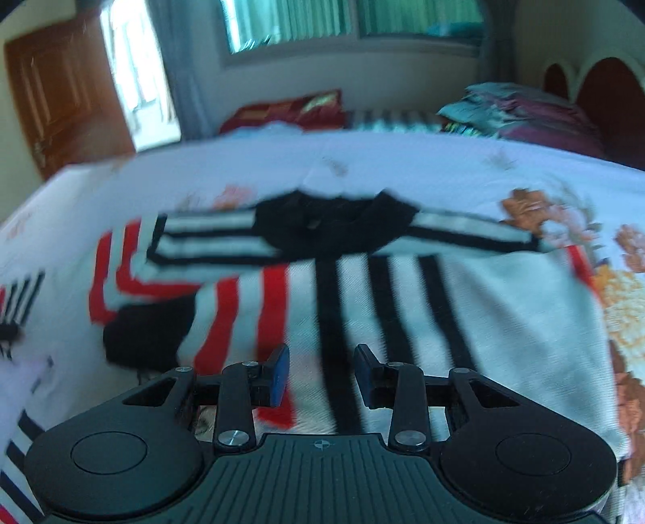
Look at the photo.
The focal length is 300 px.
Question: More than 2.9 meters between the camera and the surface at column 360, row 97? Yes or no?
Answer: no

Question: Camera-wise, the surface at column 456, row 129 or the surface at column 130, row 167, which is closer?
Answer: surface at column 130, row 167

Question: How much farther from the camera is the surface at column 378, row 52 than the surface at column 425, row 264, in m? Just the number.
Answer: 1.119

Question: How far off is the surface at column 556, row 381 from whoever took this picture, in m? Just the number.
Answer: 0.129

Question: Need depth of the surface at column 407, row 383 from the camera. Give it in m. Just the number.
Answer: 0.082

